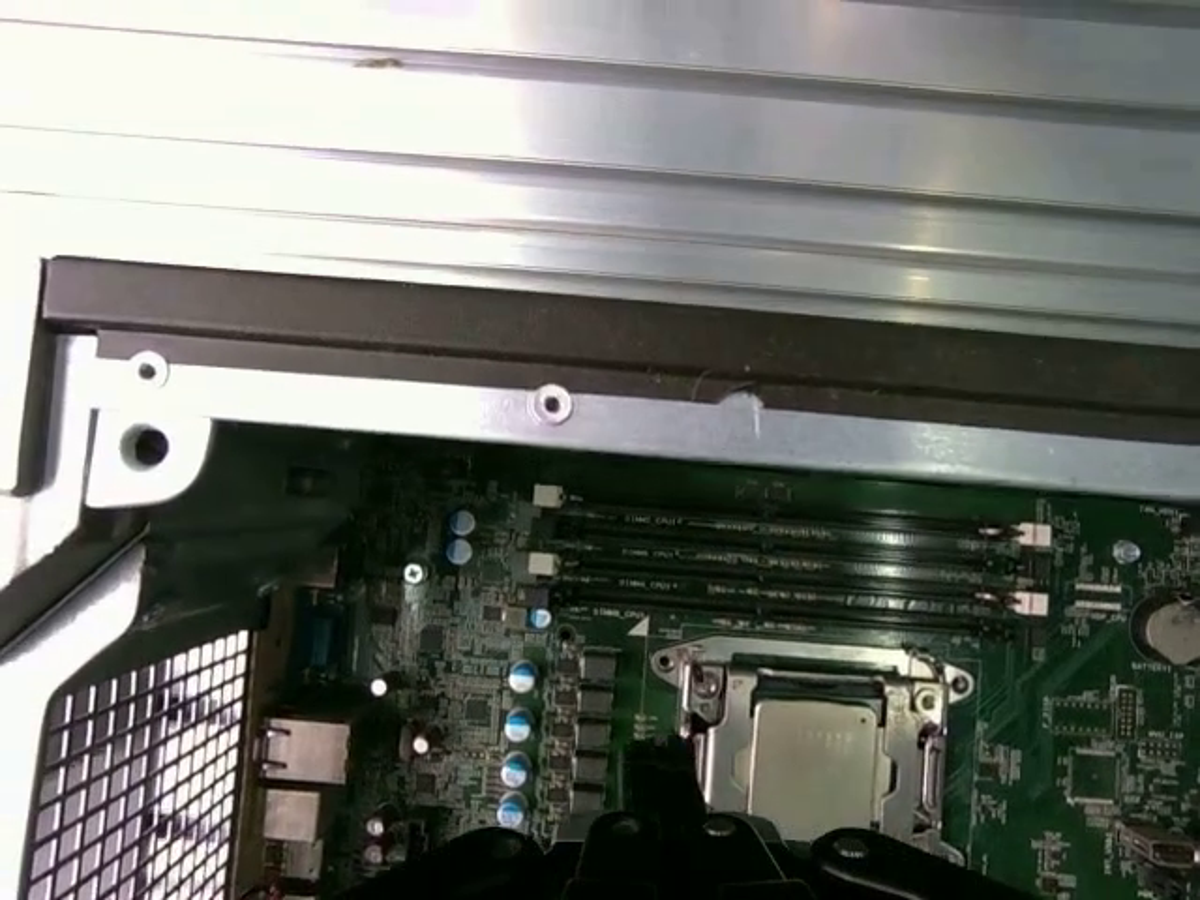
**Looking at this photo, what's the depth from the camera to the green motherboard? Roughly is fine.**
I'd say 0.24 m.

